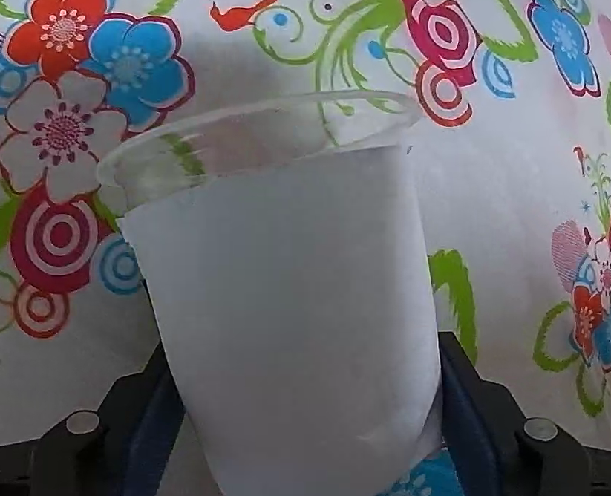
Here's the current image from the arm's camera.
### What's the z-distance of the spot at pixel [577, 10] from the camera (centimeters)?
26.6 centimeters.

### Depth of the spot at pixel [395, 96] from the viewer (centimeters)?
17.1 centimeters.

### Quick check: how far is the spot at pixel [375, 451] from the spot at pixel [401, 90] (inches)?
5.5 inches.

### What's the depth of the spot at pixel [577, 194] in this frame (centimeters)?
21.6 centimeters.

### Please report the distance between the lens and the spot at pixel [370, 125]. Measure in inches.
6.5 inches.

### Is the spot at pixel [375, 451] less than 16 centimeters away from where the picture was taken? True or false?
True.

